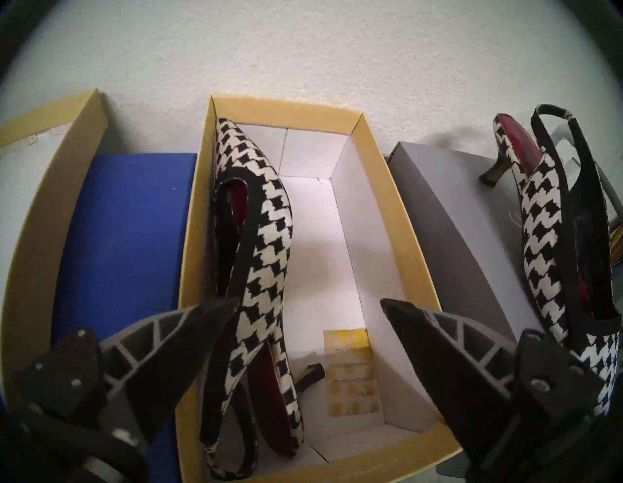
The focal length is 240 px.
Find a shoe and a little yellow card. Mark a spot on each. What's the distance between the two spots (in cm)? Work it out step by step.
Shoe: at (267, 242), depth ≈ 15.0 cm
Little yellow card: at (350, 372), depth ≈ 19.5 cm
Difference across the image ≈ 12.8 cm
Depth difference = 19.5 − 15.0 = 4.5 cm
Straight-line distance = √(difference across the image² + depth difference²) = √(12.8² + 4.5²) = 13.6 cm
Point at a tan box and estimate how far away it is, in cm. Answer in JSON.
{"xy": [397, 216], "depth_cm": 17.5}
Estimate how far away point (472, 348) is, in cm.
7.0
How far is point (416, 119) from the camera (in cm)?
25.0
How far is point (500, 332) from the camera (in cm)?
12.0
